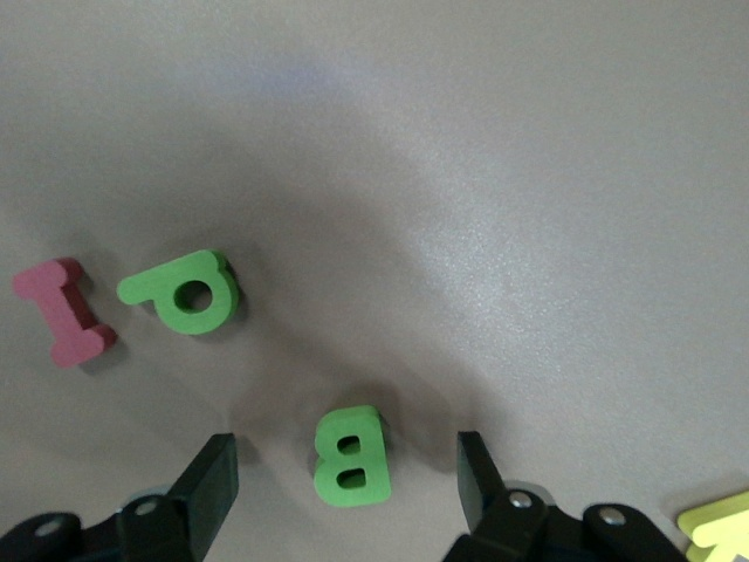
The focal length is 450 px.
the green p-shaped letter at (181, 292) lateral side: left
